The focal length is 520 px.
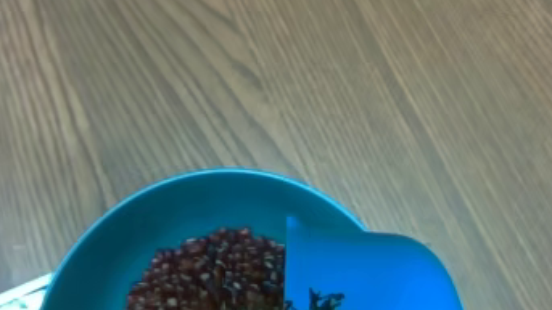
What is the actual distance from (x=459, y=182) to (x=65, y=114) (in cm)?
27.0

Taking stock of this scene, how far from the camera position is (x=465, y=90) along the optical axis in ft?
1.23

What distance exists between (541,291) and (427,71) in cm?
17.0

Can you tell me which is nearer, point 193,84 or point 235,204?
point 235,204

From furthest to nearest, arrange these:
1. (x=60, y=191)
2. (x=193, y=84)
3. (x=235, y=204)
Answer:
(x=193, y=84) > (x=60, y=191) > (x=235, y=204)

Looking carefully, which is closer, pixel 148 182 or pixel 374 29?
pixel 148 182

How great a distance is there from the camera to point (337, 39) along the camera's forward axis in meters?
0.38

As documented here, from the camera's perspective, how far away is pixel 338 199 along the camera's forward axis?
34.9 centimetres

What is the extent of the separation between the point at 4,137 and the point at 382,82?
25.7cm

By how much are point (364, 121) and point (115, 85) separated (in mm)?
173

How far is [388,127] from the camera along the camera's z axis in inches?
14.30

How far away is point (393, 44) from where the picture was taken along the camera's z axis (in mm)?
380

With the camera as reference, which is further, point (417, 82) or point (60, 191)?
point (417, 82)

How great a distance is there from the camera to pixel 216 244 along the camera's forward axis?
11.40 inches

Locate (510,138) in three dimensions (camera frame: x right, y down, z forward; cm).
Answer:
(16.9, -1.2, 36.6)

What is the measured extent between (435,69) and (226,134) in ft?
0.52

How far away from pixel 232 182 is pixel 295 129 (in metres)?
0.12

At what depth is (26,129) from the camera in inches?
13.75

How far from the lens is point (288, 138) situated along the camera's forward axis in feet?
1.17

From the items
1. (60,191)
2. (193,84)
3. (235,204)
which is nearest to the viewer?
(235,204)

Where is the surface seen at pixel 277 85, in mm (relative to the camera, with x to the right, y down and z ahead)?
(2, -49, 367)

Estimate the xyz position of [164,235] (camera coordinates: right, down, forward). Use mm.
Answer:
(-58, 42, 278)

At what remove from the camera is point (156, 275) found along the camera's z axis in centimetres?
28.7
